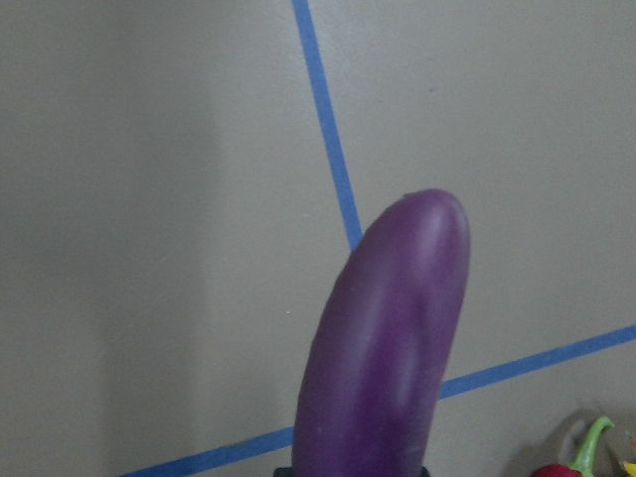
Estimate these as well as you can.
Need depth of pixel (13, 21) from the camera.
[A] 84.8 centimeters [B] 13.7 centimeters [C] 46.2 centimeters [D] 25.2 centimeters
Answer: [D]
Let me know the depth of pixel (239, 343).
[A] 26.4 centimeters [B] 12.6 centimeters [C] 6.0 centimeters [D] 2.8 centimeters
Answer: [A]
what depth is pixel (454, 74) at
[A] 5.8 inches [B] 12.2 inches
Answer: [B]
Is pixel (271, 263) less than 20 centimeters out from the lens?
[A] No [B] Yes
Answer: [A]
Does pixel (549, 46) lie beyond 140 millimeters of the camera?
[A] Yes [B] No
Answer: [A]
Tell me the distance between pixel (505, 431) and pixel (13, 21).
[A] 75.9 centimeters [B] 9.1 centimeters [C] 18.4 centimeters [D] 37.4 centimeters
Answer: [D]
